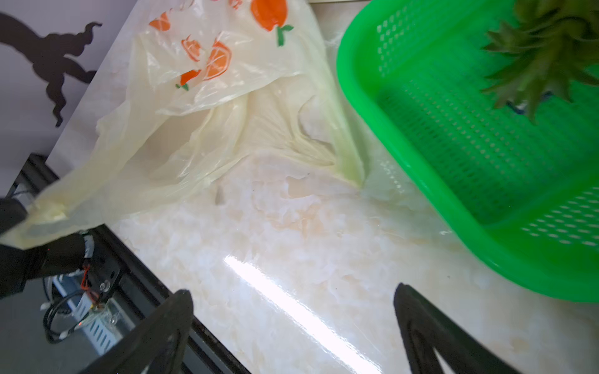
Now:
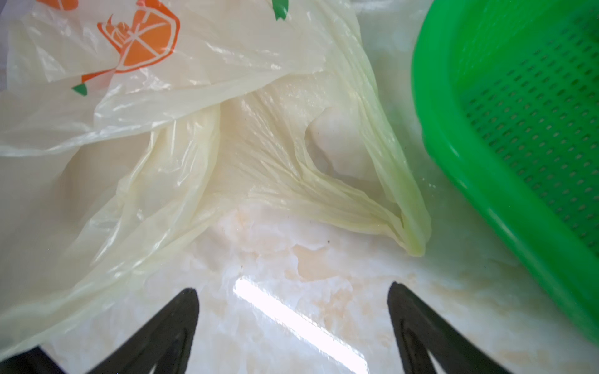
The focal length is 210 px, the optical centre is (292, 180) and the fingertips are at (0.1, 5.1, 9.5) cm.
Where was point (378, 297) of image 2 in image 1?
[337, 206]
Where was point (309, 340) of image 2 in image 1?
[291, 234]
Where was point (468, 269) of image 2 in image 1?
[393, 188]
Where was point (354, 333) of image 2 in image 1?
[319, 229]
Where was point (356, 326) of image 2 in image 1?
[322, 224]
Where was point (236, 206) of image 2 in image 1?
[254, 152]
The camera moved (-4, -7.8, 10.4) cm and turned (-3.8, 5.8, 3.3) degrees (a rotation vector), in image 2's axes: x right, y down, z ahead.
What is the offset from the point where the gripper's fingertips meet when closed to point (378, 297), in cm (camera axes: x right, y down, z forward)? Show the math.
Same point in image 1: (337, 206)
Lens distortion: small
Corrected for the turn = (337, 206) rotated by (3.8, -5.8, -3.3) degrees = (316, 190)
Shift in y = 190 − 297 = -107 px
Pixels from centre = 190 − 180 = 10 px
Depth = (focal length × move down − pixels from centre × move ahead) / shift = (210 × (-7.8) − 10 × 10.4) / (-107) = (-1638 − 104) / (-107) = -1742 / (-107) = 16.3 cm
Right of the camera ≈ 6.7 cm
Down from the camera ≈ 8.5 cm
From the fingertips = (right, down, depth) − fingertips = (6.7, 8.5, 16.3) − (0.1, 5.1, 9.5) = (6.6, 3.4, 6.8) cm
Is that point where the fingertips would close? no
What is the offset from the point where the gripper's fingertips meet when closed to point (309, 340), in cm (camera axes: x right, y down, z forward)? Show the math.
Same point in image 1: (291, 234)
Lens distortion: small
Corrected for the turn = (291, 234) rotated by (3.8, -5.8, -3.3) degrees = (273, 220)
Shift in y = 220 − 340 = -120 px
Pixels from centre = 220 − 180 = 40 px
Depth = (focal length × move down − pixels from centre × move ahead) / shift = (210 × (-7.8) − 40 × 10.4) / (-120) = (-1638 − 416) / (-120) = -2054 / (-120) = 17.1 cm
Right of the camera ≈ 1.4 cm
Down from the camera ≈ 12.2 cm
From the fingertips = (right, down, depth) − fingertips = (1.4, 12.2, 17.1) − (0.1, 5.1, 9.5) = (1.3, 7.1, 7.6) cm
Is that point where the fingertips would close? no
